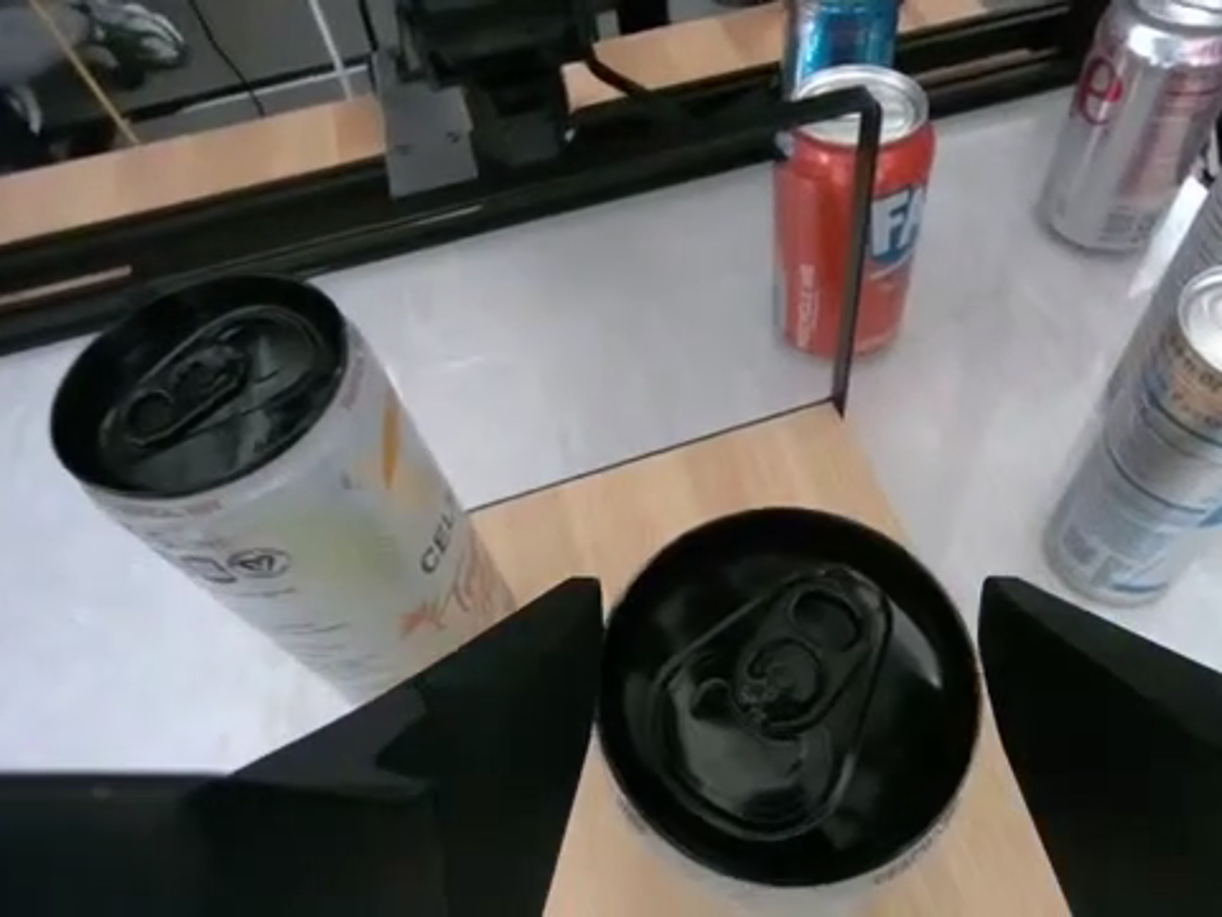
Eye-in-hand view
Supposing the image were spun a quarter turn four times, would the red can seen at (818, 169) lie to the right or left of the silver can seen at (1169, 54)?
left
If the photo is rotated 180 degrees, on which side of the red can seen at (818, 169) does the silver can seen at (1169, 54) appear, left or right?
left
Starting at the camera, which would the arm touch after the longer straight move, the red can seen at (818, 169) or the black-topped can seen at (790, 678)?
the red can
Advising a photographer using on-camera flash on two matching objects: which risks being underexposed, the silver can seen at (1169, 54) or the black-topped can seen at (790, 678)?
the silver can
